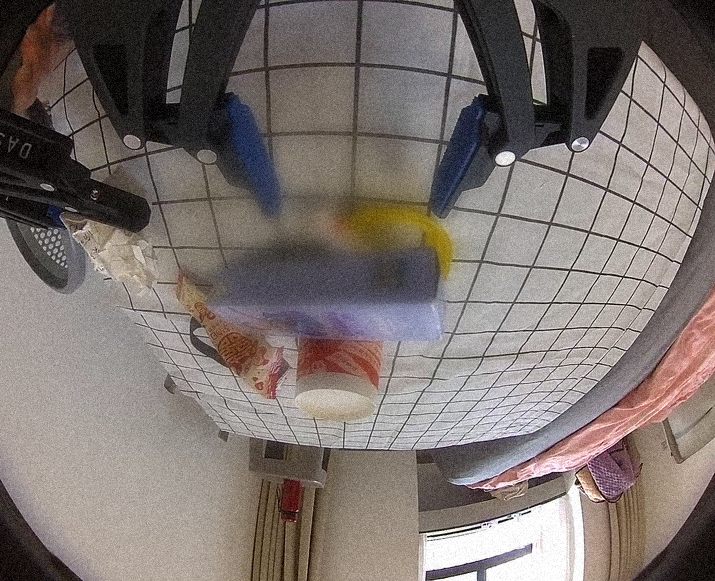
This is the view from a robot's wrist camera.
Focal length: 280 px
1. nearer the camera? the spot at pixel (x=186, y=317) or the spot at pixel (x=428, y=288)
The spot at pixel (x=428, y=288)
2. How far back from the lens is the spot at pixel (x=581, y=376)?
About 11.8 inches
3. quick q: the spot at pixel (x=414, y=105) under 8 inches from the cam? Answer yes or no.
Yes
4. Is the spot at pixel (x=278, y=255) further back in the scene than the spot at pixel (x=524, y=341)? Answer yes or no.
No
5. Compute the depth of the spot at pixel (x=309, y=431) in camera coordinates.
About 16.5 inches
